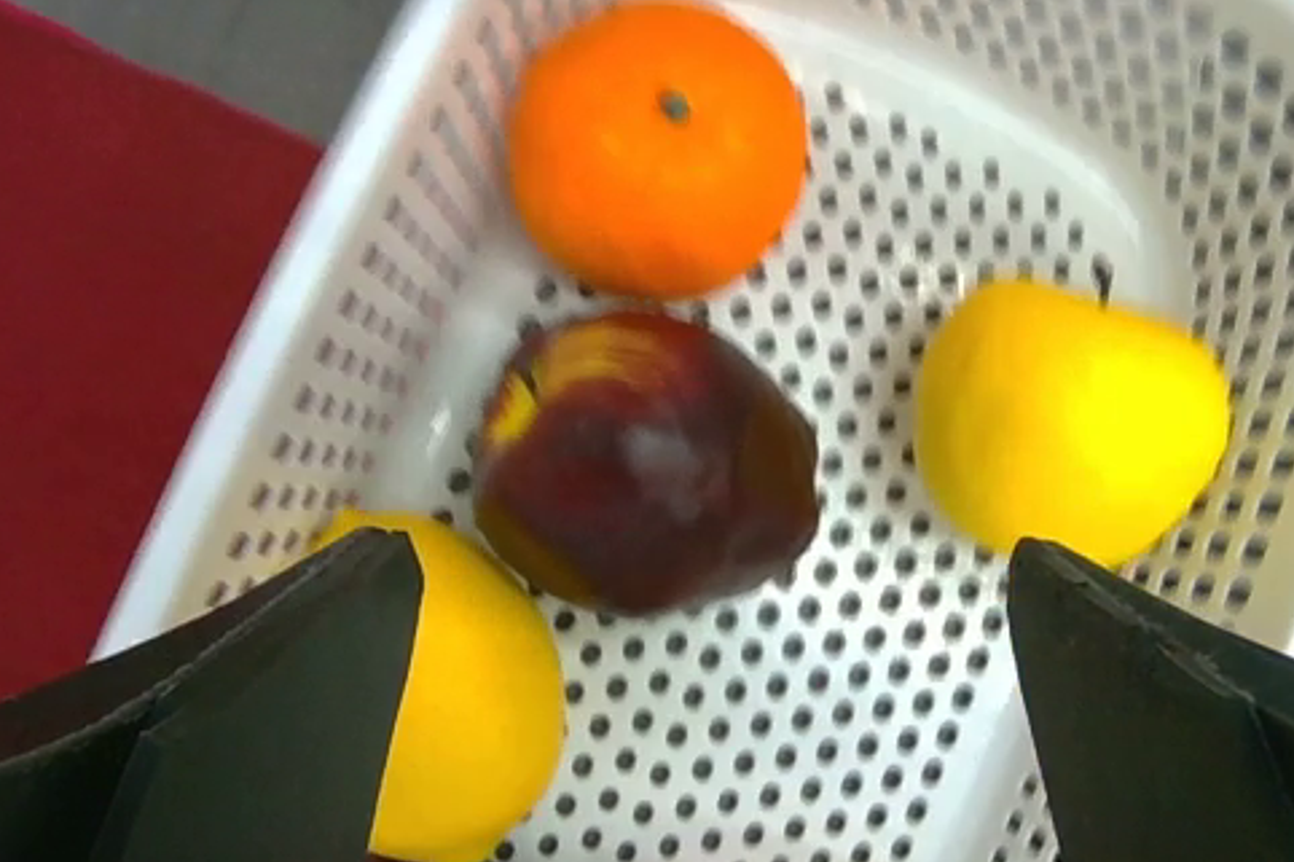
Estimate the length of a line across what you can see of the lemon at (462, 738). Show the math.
Physical span ≈ 8.2 cm
Edge pixels: (426, 519), (483, 861)
Span in the image = √((483 − 426)² + (861 − 519)²) = 347 px
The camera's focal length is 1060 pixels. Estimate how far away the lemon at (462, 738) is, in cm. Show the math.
Depth = focal length × physical span ÷ span in the image = 1060 × 8.2 ÷ 347 = 25.0 cm
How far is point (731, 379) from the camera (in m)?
0.248
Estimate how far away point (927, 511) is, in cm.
31.2
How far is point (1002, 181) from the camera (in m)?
0.320
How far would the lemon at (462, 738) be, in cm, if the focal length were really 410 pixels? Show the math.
Depth = focal length × physical span ÷ span in the image = 410 × 8.2 ÷ 347 = 9.7 cm
